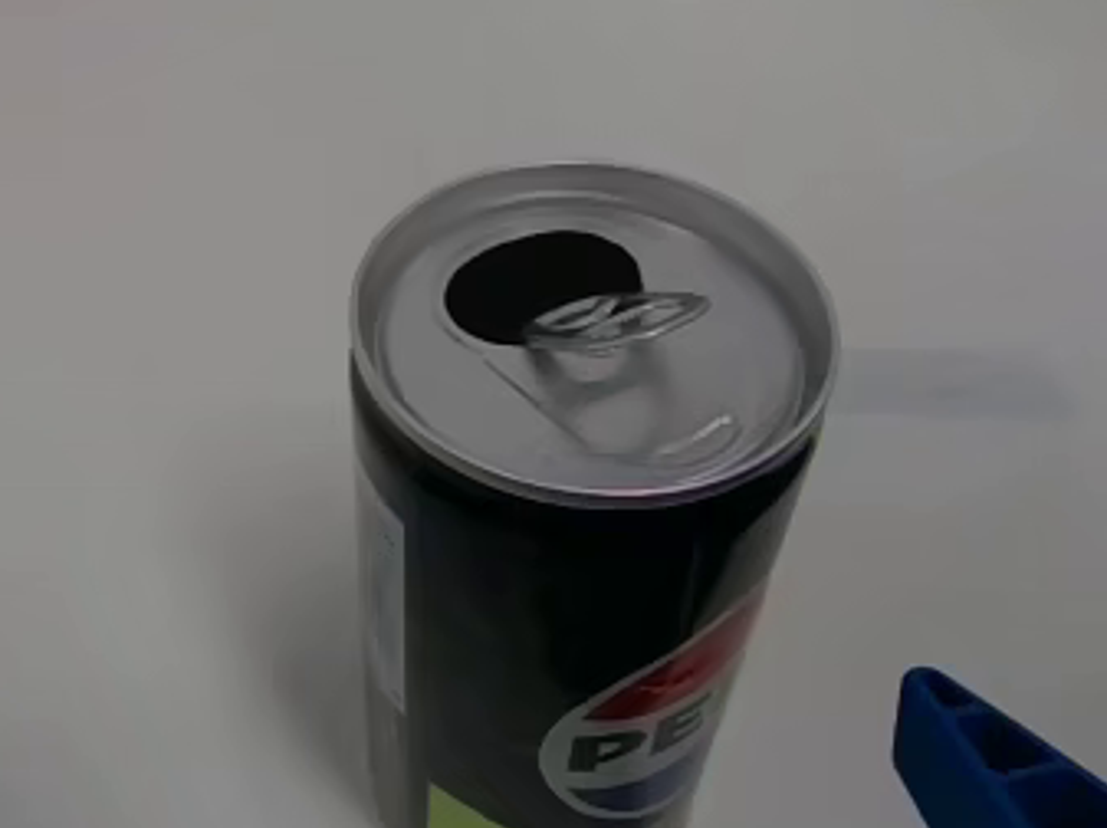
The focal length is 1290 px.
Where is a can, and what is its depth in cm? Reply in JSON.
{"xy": [579, 461], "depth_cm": 12.8}
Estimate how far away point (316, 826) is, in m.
0.20
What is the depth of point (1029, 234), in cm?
30.5
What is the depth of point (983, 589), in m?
0.23
